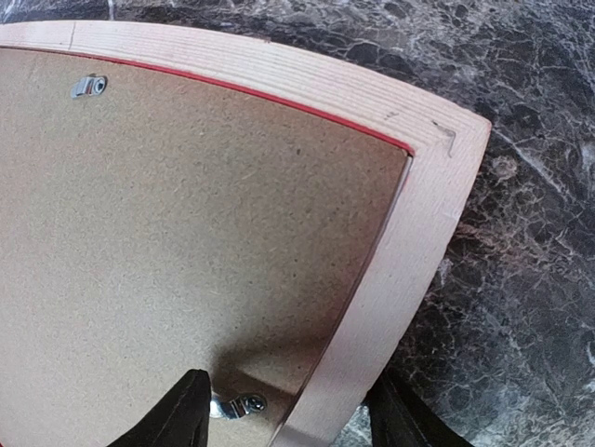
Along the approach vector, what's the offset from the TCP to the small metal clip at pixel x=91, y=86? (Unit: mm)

~63 millimetres

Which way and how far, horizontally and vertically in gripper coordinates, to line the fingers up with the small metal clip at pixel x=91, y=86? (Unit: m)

0.09 metres left / 0.09 metres up

